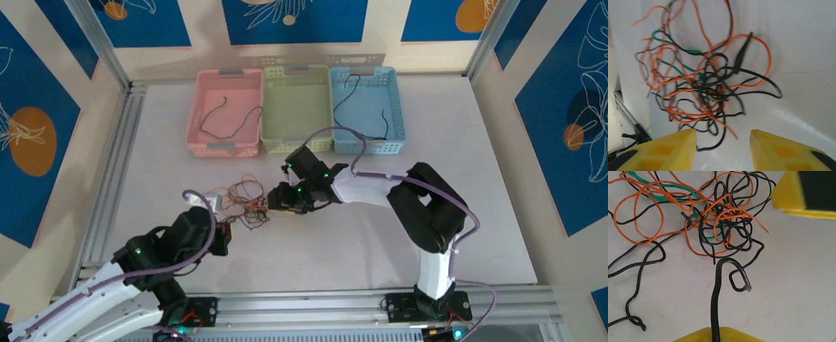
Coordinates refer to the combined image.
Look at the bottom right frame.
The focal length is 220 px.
<question>Estimate, in the real 3D scene, the distance from the point at <685, 203> to the point at <750, 241>. Tell me briefly.</question>
<answer>About 7.8 centimeters, straight-line.</answer>
<question>Let me know the depth of the point at <750, 241>. Tell me briefly.</question>
<answer>Approximately 23.6 centimeters.</answer>
<question>Nearer to camera: the point at <814, 212>, or the point at <685, 203>? Tell me briefly.</question>
<answer>That's the point at <814, 212>.</answer>
<question>How far back is the point at <690, 176> relative to the point at <645, 283>, as seen by the camera? Tell me briefly.</question>
<answer>4.0 centimeters behind.</answer>
<question>Distance from the point at <814, 212> to the point at <742, 263>? Tell me briefly.</question>
<answer>Somewhere around 9.8 centimeters.</answer>
<question>distance from camera to the point at <633, 176>? Tell me briefly.</question>
<answer>Somewhere near 22.1 centimeters.</answer>
